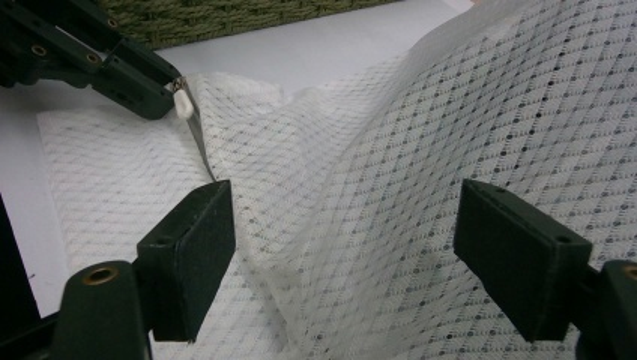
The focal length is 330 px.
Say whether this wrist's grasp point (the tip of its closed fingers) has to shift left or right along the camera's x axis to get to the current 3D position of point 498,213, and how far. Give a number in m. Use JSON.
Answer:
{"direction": "right", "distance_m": 0.035}

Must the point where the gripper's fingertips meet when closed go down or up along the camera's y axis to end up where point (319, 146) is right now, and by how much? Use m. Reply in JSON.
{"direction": "up", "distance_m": 0.027}

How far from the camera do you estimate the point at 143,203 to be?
0.17m

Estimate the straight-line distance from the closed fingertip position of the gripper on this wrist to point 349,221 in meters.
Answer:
0.05

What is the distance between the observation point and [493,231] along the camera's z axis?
0.08 m

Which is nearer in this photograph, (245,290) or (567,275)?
(567,275)

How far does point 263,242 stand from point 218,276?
7.3 cm

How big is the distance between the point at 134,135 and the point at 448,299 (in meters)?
0.19

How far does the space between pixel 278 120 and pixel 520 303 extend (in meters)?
0.15

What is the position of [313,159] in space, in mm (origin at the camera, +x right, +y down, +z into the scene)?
(-3, -12, 193)

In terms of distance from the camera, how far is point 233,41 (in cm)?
26.7

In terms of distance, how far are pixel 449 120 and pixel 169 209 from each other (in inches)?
5.74

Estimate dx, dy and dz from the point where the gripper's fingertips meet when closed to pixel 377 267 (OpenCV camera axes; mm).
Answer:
(17, 32, 30)

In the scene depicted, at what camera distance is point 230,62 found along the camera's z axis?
251mm

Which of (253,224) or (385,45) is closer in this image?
(253,224)

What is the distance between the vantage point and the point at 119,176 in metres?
0.17

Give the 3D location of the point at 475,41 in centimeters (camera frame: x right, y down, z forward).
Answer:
(7.4, -6.5, 15.1)

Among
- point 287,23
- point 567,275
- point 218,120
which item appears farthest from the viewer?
point 287,23

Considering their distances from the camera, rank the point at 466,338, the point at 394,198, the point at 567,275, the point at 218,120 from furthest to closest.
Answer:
the point at 218,120
the point at 394,198
the point at 466,338
the point at 567,275

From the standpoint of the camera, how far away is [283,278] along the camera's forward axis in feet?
0.50

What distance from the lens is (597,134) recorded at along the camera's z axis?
12.2 cm

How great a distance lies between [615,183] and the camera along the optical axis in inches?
4.55

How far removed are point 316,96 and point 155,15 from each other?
0.403 feet

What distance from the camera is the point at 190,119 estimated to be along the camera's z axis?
185 mm

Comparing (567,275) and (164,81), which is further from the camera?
(164,81)

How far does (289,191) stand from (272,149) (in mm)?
25

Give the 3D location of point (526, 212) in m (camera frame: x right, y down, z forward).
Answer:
(0.048, 0.007, 0.074)
